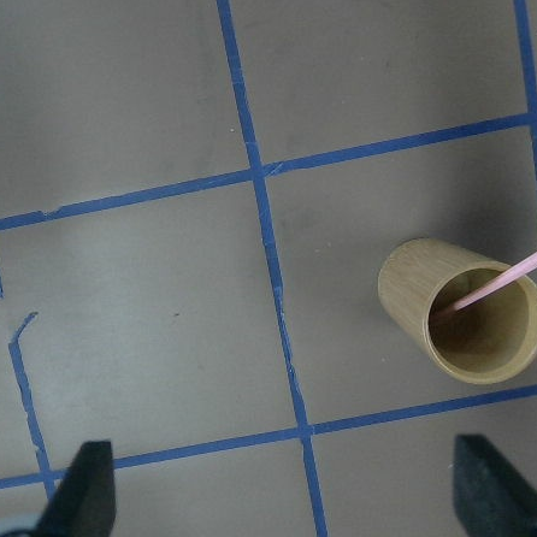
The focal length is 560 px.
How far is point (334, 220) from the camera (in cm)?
48.3
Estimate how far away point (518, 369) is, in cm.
36.7
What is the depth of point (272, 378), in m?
0.51
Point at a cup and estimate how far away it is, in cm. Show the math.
Position in the image: (491, 338)
Opposite edges: (385, 261), (536, 355)
Apparent size = √((536 − 385)² + (355 − 261)²) = 178 px
Actual size ≈ 14.1 cm
Distance = focal length × actual size ÷ apparent size = 560 × 14.1 ÷ 178 = 44.4 cm
